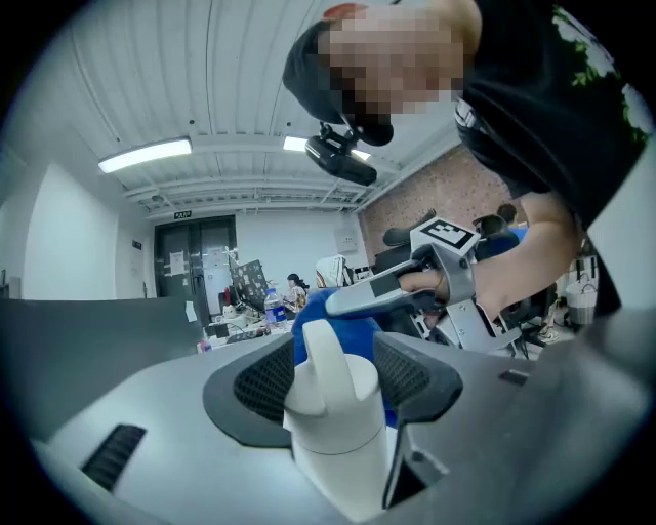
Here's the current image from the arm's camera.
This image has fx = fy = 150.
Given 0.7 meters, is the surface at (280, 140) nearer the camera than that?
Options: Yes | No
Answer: No
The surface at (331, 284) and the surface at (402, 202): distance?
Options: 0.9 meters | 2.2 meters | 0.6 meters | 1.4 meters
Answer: 2.2 meters
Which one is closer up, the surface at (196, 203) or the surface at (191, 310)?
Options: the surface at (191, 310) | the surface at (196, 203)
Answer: the surface at (191, 310)
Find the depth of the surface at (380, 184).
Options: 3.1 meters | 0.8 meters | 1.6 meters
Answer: 3.1 meters
